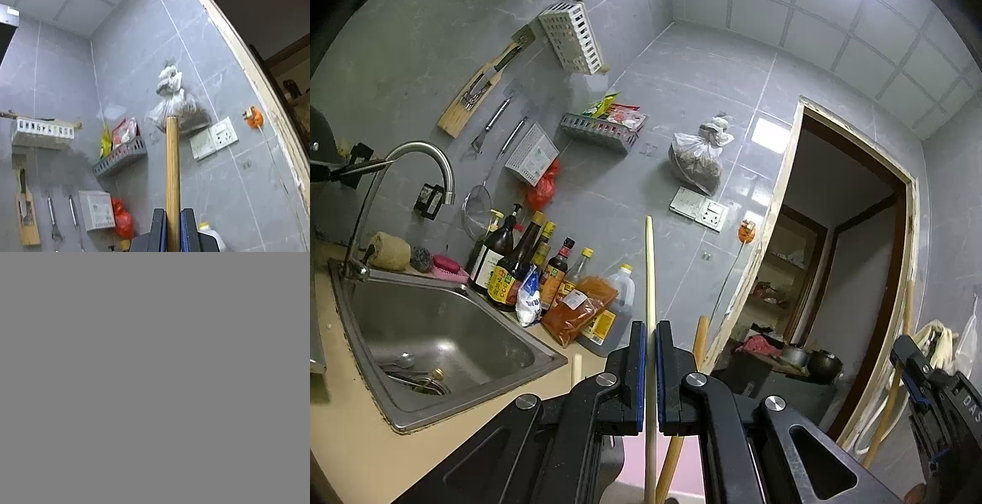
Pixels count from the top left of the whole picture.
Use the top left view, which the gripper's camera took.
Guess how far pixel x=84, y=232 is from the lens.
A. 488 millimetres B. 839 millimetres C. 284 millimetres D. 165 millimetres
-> B.
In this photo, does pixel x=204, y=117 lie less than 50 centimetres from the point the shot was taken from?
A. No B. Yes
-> A.
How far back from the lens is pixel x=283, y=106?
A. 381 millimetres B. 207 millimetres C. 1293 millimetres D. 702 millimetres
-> D.
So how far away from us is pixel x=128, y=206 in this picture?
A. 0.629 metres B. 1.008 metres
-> B.
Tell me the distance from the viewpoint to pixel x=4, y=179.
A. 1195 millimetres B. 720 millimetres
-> B.
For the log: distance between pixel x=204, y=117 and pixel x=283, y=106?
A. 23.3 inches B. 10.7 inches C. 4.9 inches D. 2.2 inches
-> B.
